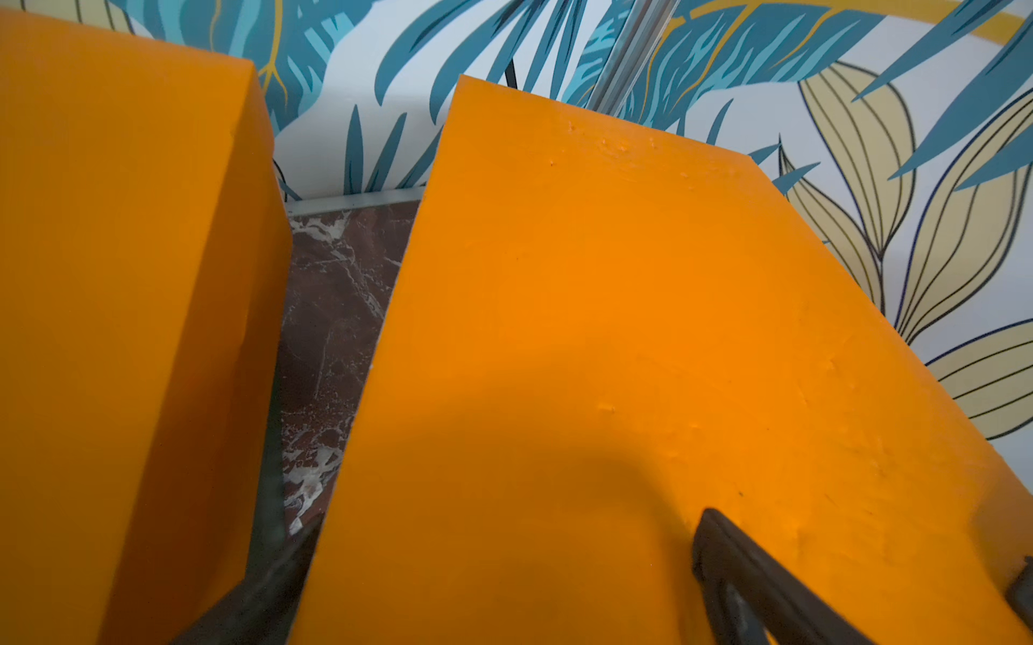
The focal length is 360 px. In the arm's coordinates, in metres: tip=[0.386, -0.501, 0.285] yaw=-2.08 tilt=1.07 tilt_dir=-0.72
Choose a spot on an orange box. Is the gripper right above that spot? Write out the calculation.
Orange box: at (145, 234)
Where the gripper would land: (515, 525)
Error right in the picture ≈ -0.119 m
Error up in the picture ≈ 0.076 m
Picture right, in the arm's axes = (cos(yaw), sin(yaw)) = (cos(-2.08), sin(-2.08)) = (-0.487, -0.873)
Picture up, in the arm's axes = (-sin(yaw), cos(yaw)) = (0.873, -0.487)
Move = error right · picture right + error up · picture up = -0.119 · (-0.487, -0.873) + 0.076 · (0.873, -0.487) = (0.124, 0.067) m
Target = tip + move = (0.386, -0.501) + (0.124, 0.067) = (0.510, -0.434) m
Length of the move = √(0.124² + 0.067²) = 0.141 m
Lined up (within 0.02 m)? 0.141 ≥ 0.02, so no
